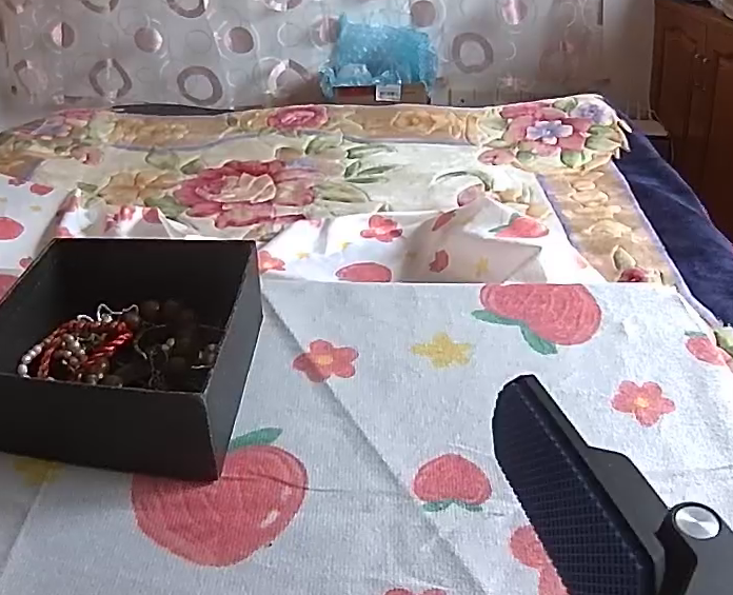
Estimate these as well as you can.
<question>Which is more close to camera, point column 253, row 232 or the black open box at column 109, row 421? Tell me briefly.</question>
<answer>The black open box at column 109, row 421 is closer to the camera.</answer>
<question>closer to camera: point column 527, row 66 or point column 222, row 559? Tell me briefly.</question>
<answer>Point column 222, row 559 is nearer.</answer>
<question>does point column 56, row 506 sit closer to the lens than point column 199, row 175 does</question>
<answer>Yes</answer>
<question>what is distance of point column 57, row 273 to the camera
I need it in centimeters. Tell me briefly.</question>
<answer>Its depth is about 35.8cm.</answer>
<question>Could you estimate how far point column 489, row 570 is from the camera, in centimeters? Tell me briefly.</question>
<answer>Looks like 24.9cm.</answer>
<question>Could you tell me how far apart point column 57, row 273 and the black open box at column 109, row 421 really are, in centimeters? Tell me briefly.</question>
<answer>Straight line: 13.7cm.</answer>
